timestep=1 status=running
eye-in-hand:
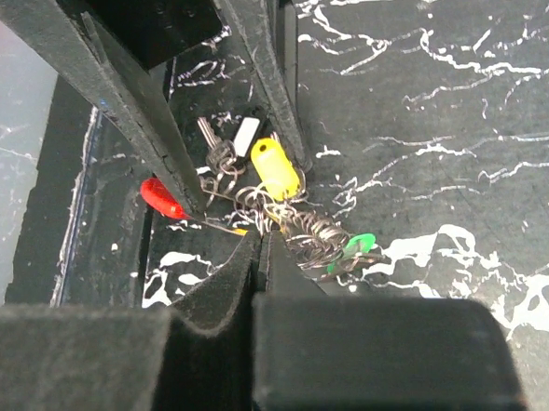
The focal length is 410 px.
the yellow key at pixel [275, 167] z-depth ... 27 cm
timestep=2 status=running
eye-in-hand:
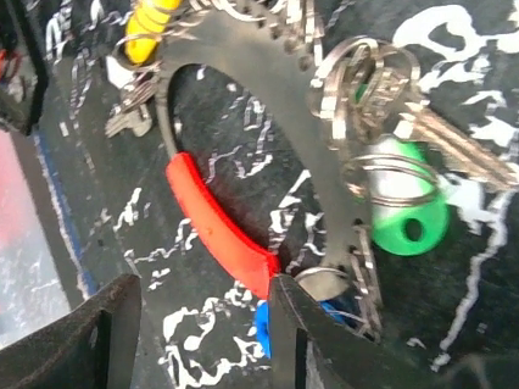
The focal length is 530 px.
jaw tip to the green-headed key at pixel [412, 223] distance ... 6 cm
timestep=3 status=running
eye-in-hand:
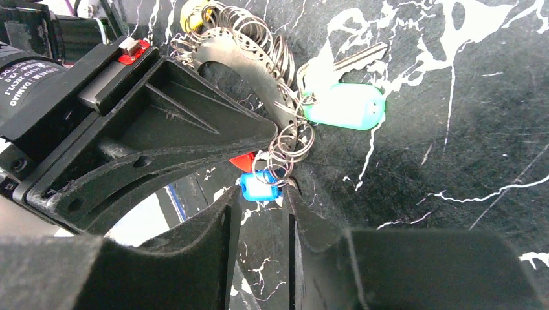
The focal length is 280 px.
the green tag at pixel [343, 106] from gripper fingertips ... 6 cm
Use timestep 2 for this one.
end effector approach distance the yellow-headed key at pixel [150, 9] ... 13 cm
